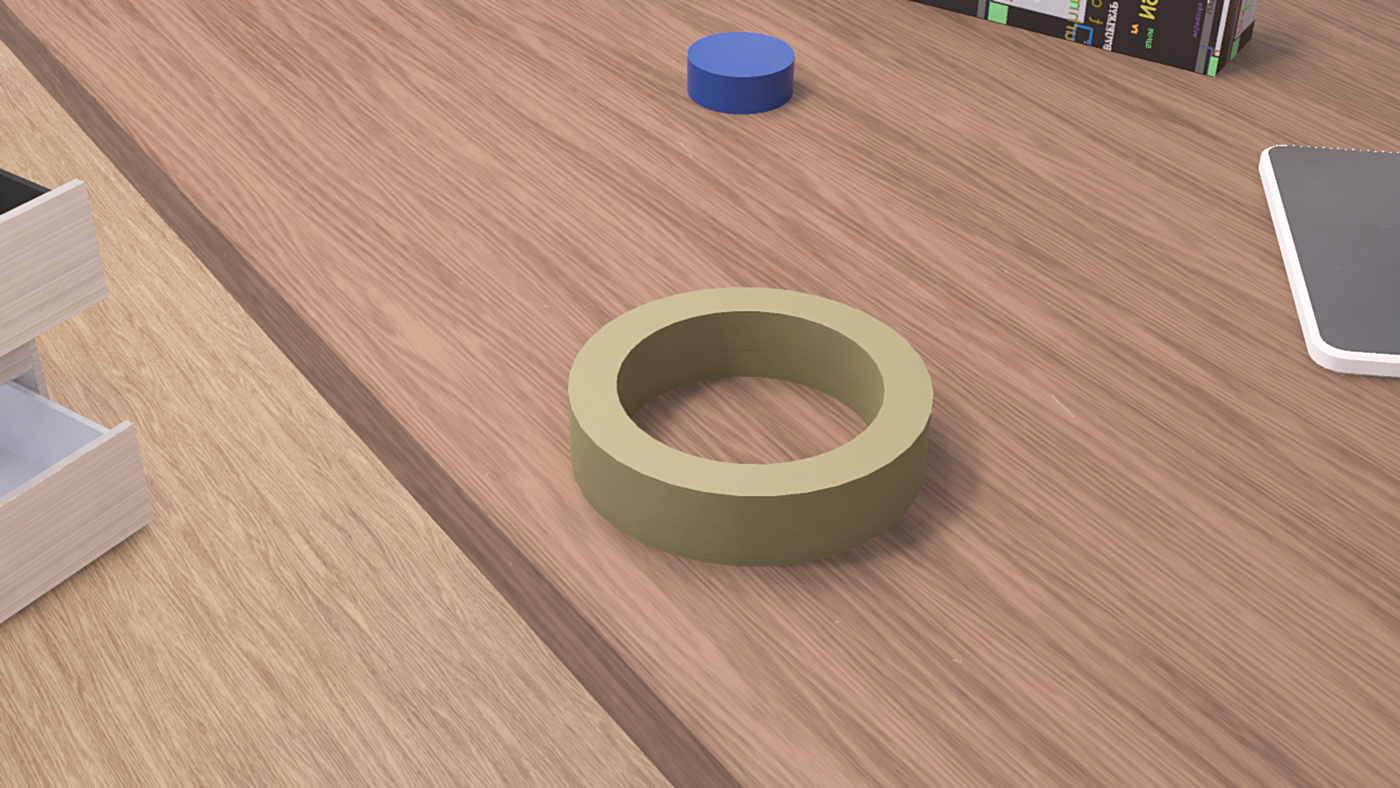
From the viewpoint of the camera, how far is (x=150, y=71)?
723 mm

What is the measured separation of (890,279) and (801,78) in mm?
157

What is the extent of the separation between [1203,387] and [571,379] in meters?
0.196

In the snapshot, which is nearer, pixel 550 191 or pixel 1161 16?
pixel 550 191

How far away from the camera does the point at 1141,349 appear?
564 mm

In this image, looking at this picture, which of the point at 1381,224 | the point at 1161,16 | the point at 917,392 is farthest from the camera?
the point at 1161,16

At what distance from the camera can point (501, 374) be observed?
21.61 inches

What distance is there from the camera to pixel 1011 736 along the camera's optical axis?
0.427 m

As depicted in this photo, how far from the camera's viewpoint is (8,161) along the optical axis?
2623mm

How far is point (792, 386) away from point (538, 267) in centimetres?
10.8

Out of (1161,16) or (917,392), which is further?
(1161,16)

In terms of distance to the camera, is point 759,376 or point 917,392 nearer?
point 917,392

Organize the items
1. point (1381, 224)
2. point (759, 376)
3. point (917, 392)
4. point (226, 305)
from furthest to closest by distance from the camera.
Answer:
1. point (226, 305)
2. point (1381, 224)
3. point (759, 376)
4. point (917, 392)

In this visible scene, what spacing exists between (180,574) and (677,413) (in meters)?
1.459

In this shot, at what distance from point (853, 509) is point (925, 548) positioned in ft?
0.081

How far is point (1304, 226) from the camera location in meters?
0.613

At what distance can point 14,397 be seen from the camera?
6.423ft

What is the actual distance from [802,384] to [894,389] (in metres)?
0.049

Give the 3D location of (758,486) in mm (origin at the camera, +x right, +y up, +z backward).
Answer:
(15, -24, -466)

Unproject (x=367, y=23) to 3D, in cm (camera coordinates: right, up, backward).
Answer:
(-14.3, 15.9, -76.5)

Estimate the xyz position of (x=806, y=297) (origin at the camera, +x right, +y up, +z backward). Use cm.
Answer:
(3.2, 2.9, -54.2)

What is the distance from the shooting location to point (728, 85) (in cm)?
69.0

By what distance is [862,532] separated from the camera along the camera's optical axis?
1.580 feet
